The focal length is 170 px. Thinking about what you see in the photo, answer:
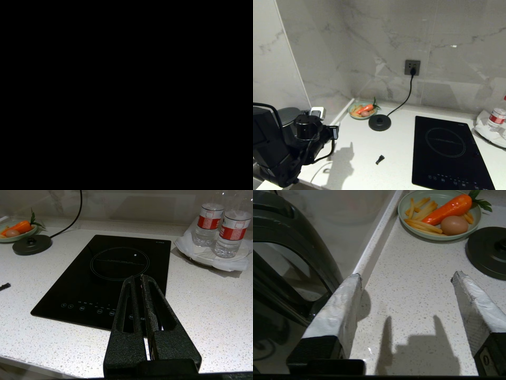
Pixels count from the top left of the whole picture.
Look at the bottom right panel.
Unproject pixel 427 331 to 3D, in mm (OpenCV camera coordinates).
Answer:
(79, 77, 278)

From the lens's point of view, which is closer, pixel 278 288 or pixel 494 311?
pixel 494 311

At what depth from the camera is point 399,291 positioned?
323 millimetres

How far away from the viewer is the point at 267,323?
0.17 meters

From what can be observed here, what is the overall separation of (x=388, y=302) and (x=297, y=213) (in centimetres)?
21.7

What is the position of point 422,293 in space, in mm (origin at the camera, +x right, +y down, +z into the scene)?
(79, 17, 316)

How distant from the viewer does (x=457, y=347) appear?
10.25 inches

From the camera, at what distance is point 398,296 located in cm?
31.7

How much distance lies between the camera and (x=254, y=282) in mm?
144

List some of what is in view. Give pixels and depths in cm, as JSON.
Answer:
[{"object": "black electric kettle", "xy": [276, 240], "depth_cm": 11.7}]

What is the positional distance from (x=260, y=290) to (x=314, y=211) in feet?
0.31

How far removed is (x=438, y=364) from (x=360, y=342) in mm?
124

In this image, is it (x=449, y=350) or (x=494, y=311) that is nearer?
(x=494, y=311)

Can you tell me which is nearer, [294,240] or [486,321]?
[486,321]

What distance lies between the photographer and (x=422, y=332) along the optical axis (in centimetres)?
27.8

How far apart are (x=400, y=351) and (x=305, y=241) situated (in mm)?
210

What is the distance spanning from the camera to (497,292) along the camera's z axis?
0.31m

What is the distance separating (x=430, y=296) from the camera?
0.31m
